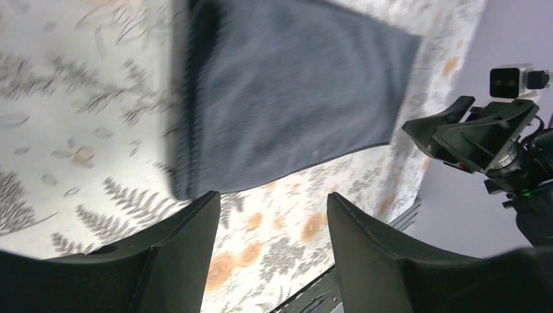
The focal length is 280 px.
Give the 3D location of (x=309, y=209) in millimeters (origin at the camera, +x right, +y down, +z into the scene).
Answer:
(38, 61, 340)

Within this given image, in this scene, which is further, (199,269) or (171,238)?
(199,269)

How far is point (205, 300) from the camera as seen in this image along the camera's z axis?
0.255 meters

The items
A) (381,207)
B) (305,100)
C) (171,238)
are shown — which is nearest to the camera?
(171,238)

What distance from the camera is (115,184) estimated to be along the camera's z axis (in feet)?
0.525

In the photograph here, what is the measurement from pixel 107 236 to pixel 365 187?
1.229 feet

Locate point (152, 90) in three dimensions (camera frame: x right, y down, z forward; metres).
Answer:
(-0.071, -0.038, 0.157)

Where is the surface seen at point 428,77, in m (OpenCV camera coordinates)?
(0.264, -0.144, 0.490)

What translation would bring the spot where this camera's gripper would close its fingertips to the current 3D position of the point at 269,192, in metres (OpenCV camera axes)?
(-0.005, 0.013, 0.121)

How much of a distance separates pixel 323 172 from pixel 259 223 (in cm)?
10.5

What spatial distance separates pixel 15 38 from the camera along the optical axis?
111 mm

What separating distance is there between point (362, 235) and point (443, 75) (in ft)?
1.906

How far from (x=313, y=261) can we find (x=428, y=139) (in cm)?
23.6

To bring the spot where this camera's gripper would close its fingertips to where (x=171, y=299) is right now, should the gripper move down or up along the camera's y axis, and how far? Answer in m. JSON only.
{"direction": "down", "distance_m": 0.021}

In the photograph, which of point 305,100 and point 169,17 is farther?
point 305,100

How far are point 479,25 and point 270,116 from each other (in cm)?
65.2

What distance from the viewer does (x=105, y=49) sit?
0.134m

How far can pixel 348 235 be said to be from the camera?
104mm

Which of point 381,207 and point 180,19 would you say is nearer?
point 180,19

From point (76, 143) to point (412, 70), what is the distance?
1.438ft

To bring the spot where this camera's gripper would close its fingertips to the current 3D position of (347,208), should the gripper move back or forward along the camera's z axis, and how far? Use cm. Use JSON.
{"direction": "back", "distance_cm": 3.6}

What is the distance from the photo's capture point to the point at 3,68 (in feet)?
0.366

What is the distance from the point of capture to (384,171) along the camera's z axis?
49.1 centimetres

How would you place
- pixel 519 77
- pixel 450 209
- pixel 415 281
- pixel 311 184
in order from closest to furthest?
1. pixel 415 281
2. pixel 311 184
3. pixel 519 77
4. pixel 450 209

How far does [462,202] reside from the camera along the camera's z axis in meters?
0.735

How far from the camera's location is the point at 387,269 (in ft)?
0.224

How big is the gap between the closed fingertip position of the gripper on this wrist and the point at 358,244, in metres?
0.066
